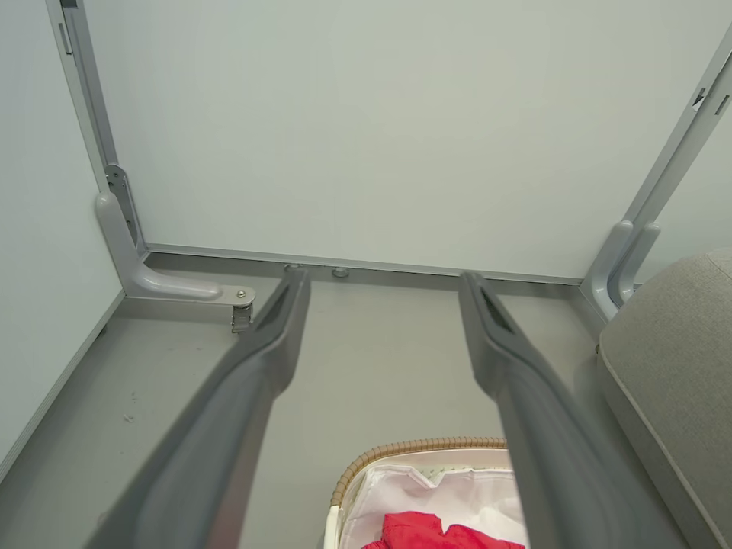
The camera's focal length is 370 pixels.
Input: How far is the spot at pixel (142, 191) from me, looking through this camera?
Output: Its depth is about 715 millimetres.
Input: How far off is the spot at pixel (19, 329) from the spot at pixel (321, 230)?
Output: About 500 millimetres apart.
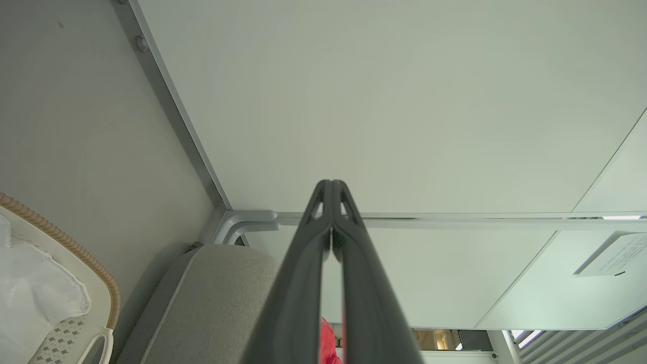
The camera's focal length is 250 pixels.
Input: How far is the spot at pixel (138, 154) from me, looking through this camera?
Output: Its depth is about 629 millimetres.
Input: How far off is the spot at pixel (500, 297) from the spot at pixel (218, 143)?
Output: About 1468 millimetres apart.
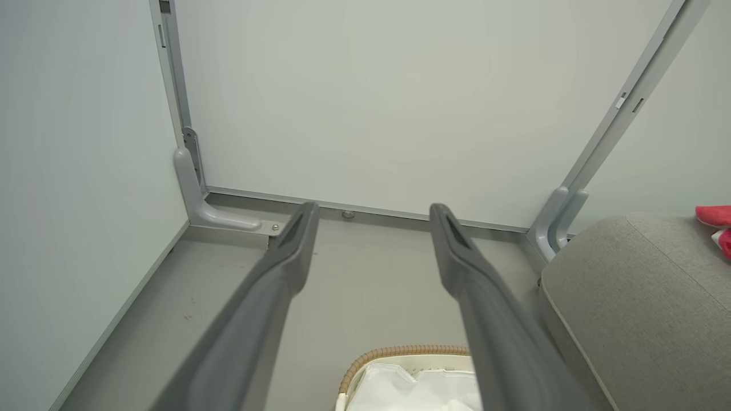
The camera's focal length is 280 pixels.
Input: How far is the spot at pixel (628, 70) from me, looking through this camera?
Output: Its depth is about 604 millimetres.
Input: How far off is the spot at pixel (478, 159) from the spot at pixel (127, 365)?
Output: About 887 millimetres apart.
